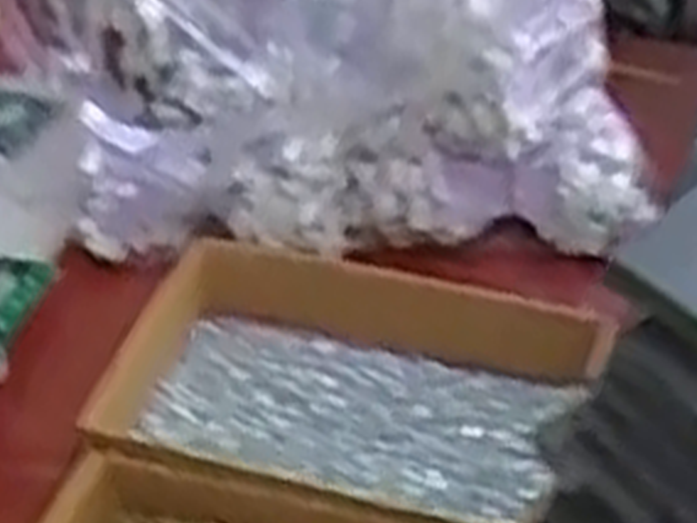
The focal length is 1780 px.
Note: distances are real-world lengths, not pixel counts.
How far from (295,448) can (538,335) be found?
4.81 inches

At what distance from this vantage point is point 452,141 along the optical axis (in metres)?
0.907

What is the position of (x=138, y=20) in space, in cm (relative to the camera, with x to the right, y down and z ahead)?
(-11.6, -13.3, 98.3)

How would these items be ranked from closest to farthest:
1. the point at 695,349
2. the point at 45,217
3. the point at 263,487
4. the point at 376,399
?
the point at 695,349 → the point at 263,487 → the point at 376,399 → the point at 45,217

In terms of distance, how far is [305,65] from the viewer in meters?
0.940

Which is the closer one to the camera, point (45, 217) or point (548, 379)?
point (548, 379)

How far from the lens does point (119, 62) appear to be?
99.6 centimetres

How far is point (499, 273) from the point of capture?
34.04 inches

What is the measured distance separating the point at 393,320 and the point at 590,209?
0.122 m

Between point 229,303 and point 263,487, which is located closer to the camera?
point 263,487

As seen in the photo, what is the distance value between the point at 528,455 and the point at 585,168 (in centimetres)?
18.1

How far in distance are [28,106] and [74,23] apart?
0.061 meters

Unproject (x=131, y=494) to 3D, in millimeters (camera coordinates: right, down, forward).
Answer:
(-96, 103, 777)

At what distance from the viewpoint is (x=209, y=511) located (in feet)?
2.493

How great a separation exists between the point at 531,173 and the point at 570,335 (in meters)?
0.119

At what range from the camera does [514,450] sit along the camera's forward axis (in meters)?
0.786

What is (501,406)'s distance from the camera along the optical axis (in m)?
0.806

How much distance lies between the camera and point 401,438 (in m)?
0.807

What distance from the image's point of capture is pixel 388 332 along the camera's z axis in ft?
2.792

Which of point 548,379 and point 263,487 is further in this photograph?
point 548,379

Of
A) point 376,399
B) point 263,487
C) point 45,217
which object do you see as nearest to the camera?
point 263,487

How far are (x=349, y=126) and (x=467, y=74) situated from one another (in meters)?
0.079

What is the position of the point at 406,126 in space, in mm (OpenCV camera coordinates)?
(29, -67, 894)
